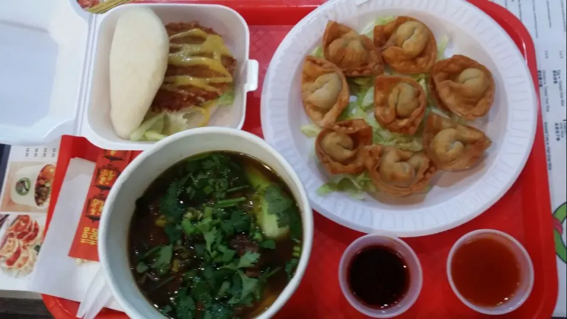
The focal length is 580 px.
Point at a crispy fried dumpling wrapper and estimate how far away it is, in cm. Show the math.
Pixel: (398, 169)
Opposite edges: (363, 159), (430, 178)
Size in pixels = sqrt((430 - 363)**2 + (178 - 159)**2) = 70 px
Physical size ~ 5.9 cm
Distance = focal length * physical size / size in pixels = 580 * 5.9 / 70 = 48.9 cm
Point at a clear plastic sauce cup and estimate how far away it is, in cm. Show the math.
Pixel: (519, 259)
Opposite edges: (469, 233), (521, 303)
Size in pixels = sqrt((521 - 469)**2 + (303 - 233)**2) = 87 px
Physical size ~ 6.9 cm
Distance = focal length * physical size / size in pixels = 580 * 6.9 / 87 = 46.0 cm
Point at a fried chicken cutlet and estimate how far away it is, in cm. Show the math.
Pixel: (194, 67)
Opposite edges: (176, 110), (209, 28)
Size in pixels = sqrt((209 - 176)**2 + (110 - 28)**2) = 88 px
Physical size ~ 7.8 cm
Distance = focal length * physical size / size in pixels = 580 * 7.8 / 88 = 51.4 cm
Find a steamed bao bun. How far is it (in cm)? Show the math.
Pixel: (136, 67)
Opposite edges: (124, 138), (146, 8)
Size in pixels = sqrt((146 - 124)**2 + (138 - 8)**2) = 132 px
Physical size ~ 11.0 cm
Distance = focal length * physical size / size in pixels = 580 * 11.0 / 132 = 48.3 cm
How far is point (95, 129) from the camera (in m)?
0.479
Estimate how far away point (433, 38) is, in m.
0.517
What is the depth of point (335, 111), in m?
0.507
